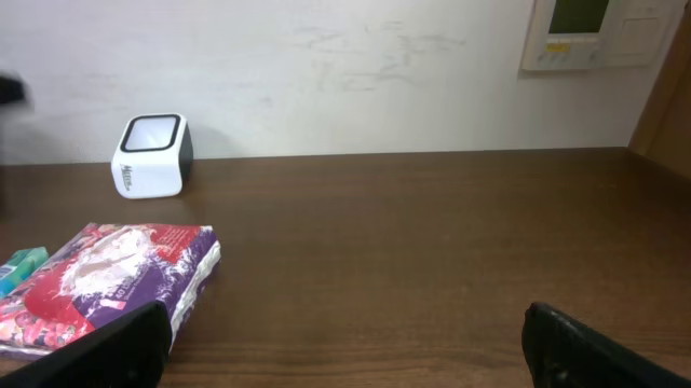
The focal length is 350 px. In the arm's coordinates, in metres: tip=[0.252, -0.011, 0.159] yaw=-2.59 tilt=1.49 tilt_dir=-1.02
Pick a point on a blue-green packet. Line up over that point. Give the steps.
Blue-green packet: at (27, 259)
Where the gripper would land: below the image
Gap right in the image ≈ -0.278 m
Gap up in the image ≈ 0.168 m
Image right, in the arm's axes = (cos(yaw), sin(yaw)) = (cos(-2.59), sin(-2.59)) = (-0.852, -0.524)
Image up, in the arm's axes = (-sin(yaw), cos(yaw)) = (0.524, -0.852)
Move = gap right * image right + gap up * image up = -0.278 * (-0.852, -0.524) + 0.168 * (0.524, -0.852) = (0.325, 0.003) m
Goal = tip + move = (0.252, -0.011) + (0.325, 0.003) = (0.577, -0.008) m
Length of the move = sqrt(0.325^2 + 0.003^2) = 0.325 m
Lined up before the move (within 0.02 m)? 0.325 >= 0.02, so no
